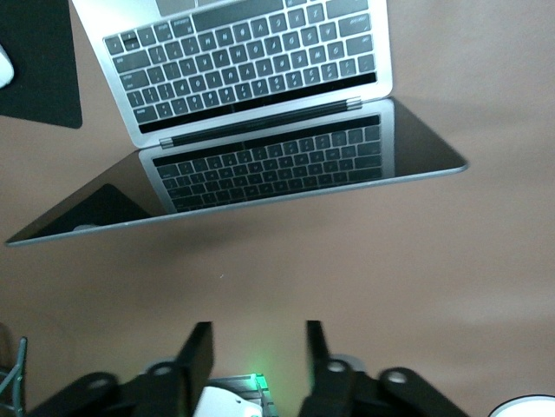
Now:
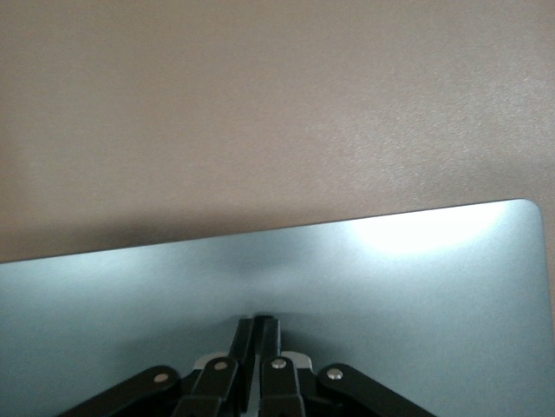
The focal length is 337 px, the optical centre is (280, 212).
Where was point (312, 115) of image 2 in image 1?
out of view
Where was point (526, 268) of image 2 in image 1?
out of view
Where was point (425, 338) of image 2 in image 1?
out of view
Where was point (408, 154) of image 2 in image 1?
out of view
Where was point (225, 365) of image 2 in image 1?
on the gripper
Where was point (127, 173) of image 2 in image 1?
out of view
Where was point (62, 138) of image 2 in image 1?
out of view
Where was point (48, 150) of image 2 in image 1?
out of view
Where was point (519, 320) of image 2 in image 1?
out of view
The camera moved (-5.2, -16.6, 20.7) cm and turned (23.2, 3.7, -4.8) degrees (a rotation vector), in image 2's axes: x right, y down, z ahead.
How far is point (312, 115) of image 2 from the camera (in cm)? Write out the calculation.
Same point in image 1: out of view, so can't triangulate
Estimated depth ≈ 17.1 cm
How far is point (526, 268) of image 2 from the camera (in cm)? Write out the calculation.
Same point in image 1: out of view, so can't triangulate
Estimated depth ≈ 16.5 cm
